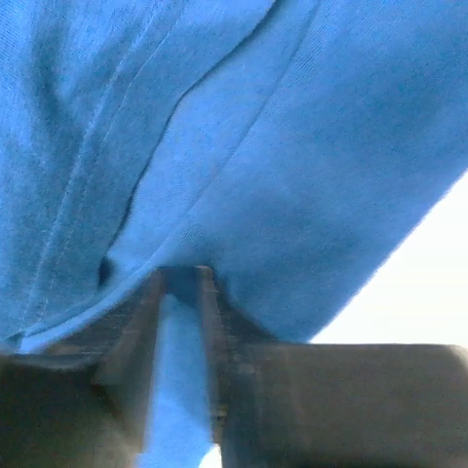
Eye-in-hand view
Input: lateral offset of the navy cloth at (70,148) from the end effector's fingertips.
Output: left 3.2 cm
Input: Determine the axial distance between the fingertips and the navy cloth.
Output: 1.0 cm
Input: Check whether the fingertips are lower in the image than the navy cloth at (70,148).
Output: yes
